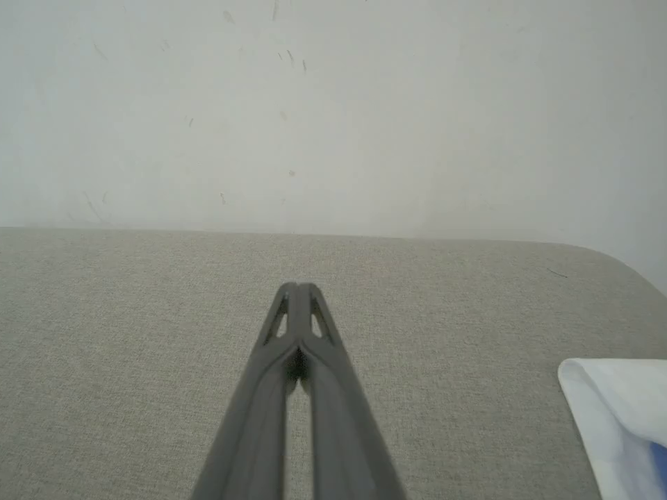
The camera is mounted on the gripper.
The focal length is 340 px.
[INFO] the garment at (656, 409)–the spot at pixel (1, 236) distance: 77.3 cm
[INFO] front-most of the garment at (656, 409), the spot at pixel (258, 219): the garment at (656, 409)
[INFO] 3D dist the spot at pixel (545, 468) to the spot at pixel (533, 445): 1.4 cm
